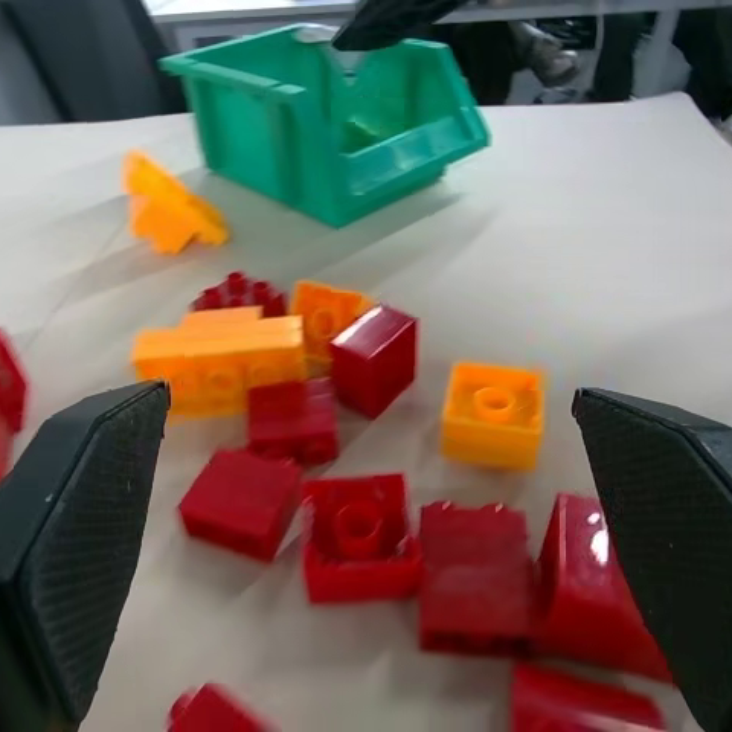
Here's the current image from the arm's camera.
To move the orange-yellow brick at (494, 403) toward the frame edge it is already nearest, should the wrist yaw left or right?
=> left
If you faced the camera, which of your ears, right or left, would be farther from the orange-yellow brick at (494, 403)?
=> right
